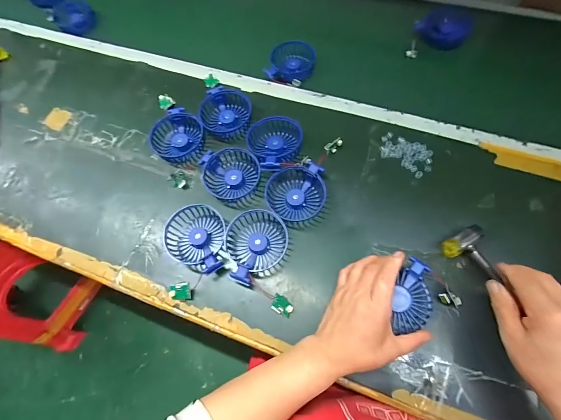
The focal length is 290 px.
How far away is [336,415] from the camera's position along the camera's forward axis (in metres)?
0.324

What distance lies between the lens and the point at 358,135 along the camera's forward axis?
487 millimetres

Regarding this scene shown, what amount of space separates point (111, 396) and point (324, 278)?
38.61 inches

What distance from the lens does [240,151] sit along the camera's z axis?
0.476 metres

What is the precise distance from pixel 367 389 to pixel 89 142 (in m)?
0.588

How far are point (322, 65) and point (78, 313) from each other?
121.5 centimetres

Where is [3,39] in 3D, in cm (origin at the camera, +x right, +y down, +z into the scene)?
(-58.6, -36.1, 62.2)

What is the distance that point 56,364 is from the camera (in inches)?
40.24

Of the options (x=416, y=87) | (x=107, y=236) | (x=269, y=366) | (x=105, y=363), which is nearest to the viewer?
(x=269, y=366)

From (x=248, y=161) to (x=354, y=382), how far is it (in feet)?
1.141

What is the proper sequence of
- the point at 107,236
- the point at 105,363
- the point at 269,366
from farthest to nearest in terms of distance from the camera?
the point at 105,363 → the point at 107,236 → the point at 269,366

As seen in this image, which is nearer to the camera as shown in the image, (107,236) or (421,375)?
(421,375)

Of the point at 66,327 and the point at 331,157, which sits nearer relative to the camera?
the point at 331,157

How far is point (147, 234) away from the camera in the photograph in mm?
460

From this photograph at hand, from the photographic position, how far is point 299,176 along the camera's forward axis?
1.526 feet

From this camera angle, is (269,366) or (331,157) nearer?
(269,366)

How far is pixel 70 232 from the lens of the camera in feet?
1.529

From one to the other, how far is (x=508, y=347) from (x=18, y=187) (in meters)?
0.743

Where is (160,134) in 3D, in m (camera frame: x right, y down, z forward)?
(-0.206, -0.131, 0.505)

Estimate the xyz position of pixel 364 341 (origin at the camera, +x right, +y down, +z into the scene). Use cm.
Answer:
(9.4, 14.8, 33.0)

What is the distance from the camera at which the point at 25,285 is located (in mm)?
1052

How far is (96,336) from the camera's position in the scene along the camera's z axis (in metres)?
1.053

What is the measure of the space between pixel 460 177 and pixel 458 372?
27.0 centimetres
